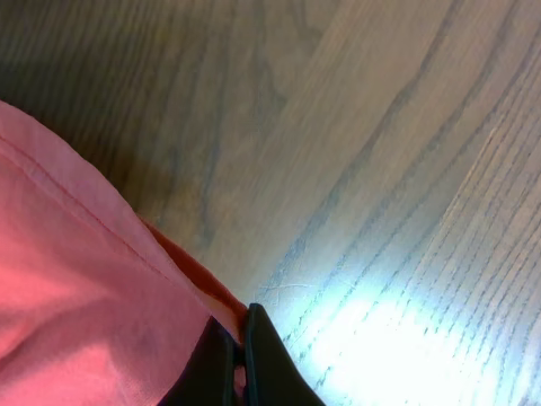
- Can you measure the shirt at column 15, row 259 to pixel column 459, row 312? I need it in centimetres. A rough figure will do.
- Roughly 21 cm.
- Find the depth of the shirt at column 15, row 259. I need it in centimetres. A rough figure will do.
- I'd say 14 cm.
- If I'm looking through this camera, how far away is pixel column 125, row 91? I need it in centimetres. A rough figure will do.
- Somewhere near 17 cm.
